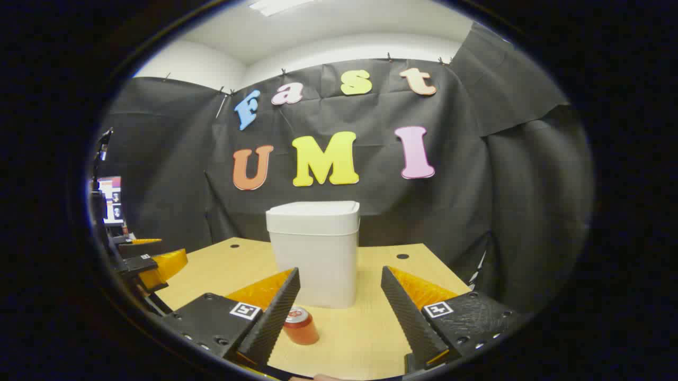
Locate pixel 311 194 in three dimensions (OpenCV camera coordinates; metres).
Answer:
(-0.157, -0.010, 0.870)

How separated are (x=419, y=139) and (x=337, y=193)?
51.4cm

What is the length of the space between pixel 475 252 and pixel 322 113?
49.29 inches

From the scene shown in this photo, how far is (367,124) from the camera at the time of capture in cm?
80.9

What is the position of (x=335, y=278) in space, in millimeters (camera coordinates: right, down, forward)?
(-14, 201, 328)

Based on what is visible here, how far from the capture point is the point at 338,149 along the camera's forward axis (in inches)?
32.82

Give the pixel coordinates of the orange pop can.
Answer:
[300,325]

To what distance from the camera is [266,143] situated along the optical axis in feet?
3.017

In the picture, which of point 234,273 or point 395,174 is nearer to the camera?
point 234,273

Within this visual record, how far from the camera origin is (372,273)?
1.788 ft

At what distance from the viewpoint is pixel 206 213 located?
3.065ft

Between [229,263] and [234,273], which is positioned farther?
[229,263]

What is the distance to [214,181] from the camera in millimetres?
931

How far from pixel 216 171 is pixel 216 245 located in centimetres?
58.8

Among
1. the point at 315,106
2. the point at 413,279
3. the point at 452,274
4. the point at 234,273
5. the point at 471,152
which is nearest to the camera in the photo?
the point at 413,279

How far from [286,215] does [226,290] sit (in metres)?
0.394

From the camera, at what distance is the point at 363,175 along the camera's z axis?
0.817 metres

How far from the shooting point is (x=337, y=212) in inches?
12.56
